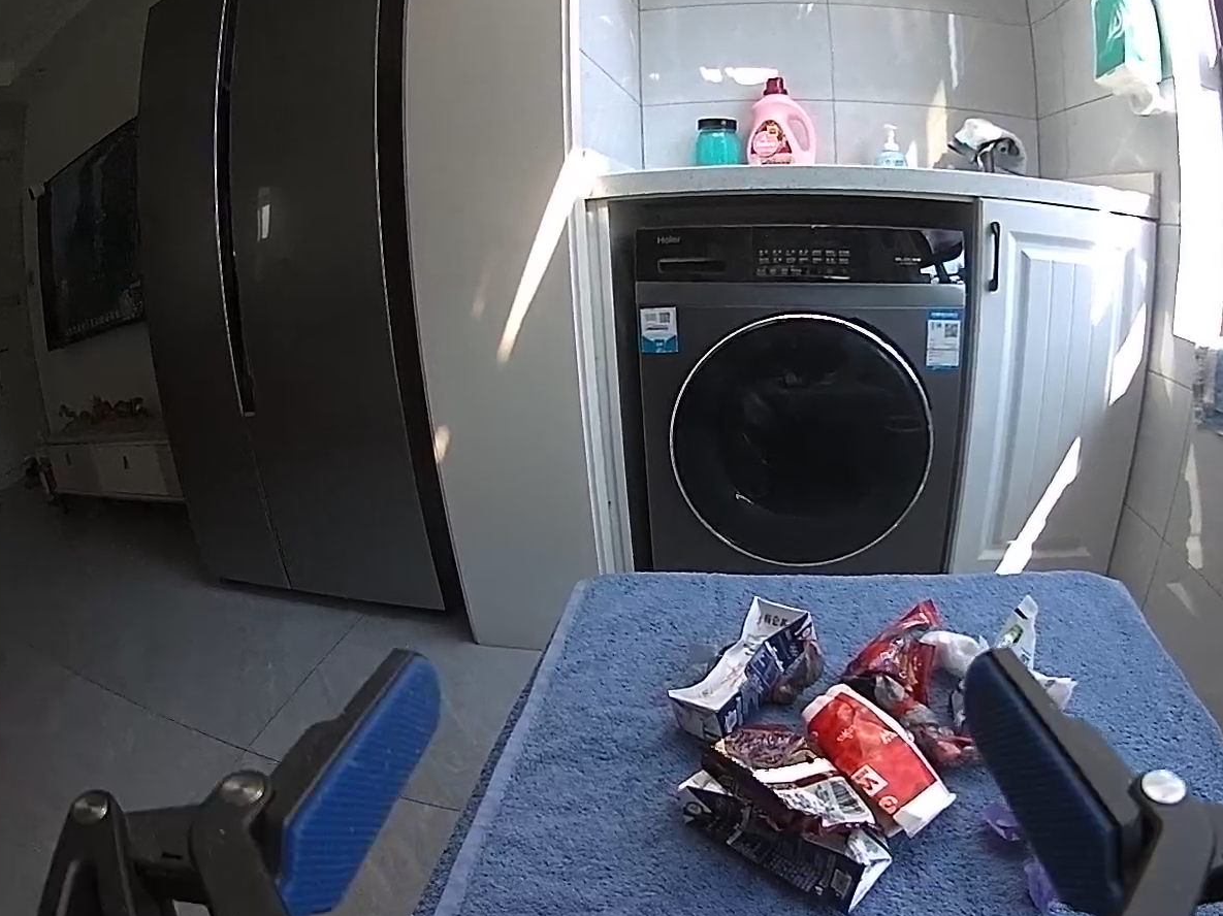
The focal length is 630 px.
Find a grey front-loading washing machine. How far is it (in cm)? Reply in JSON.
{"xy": [800, 357], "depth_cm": 108.9}
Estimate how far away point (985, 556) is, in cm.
125.4
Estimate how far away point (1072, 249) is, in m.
1.002
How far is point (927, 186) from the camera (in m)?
0.996
